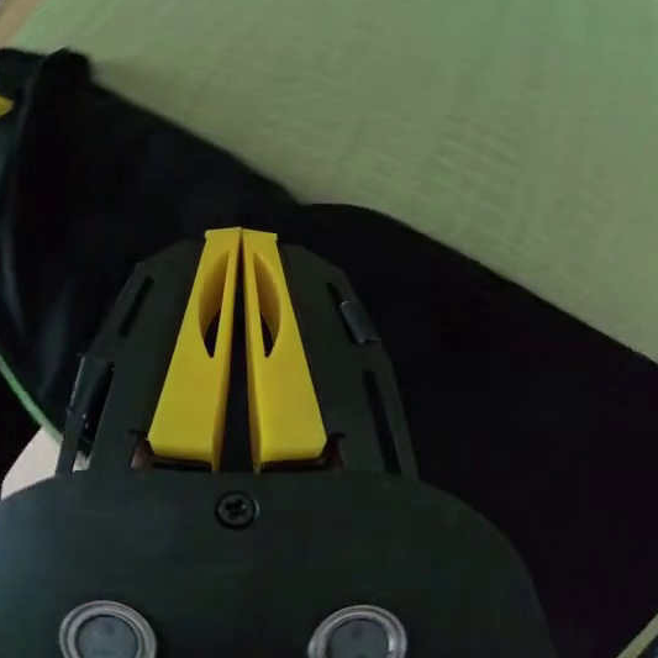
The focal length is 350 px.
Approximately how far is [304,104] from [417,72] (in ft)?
0.321

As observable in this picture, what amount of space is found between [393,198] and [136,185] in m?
0.192

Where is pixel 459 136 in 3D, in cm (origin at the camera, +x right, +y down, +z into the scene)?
(10.2, -13.1, 22.4)

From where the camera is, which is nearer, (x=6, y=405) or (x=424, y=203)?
(x=424, y=203)

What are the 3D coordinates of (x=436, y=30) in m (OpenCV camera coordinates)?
(0.111, -0.244, 0.227)

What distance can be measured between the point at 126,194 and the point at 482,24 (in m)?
0.347

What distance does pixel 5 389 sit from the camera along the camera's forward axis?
321 millimetres

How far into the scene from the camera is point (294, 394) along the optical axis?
75mm

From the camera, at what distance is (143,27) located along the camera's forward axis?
10.33 inches

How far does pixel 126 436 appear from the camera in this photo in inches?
2.35

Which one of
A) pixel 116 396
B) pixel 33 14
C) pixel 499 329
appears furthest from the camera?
pixel 33 14

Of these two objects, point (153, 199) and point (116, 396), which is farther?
point (153, 199)

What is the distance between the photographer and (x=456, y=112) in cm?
22.4

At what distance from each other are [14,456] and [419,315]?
1.820 feet

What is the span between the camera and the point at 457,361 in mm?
206

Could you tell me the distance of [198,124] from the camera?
0.822 ft

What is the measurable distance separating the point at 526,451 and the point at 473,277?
11.3 centimetres

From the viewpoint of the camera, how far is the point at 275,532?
5.0cm

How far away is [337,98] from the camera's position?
9.27 inches

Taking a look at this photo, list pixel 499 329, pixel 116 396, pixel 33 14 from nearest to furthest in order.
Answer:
1. pixel 116 396
2. pixel 499 329
3. pixel 33 14

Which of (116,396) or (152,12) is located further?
(152,12)

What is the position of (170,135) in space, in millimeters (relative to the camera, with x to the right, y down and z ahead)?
(-120, -149, 223)

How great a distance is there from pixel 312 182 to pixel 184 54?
20.8cm
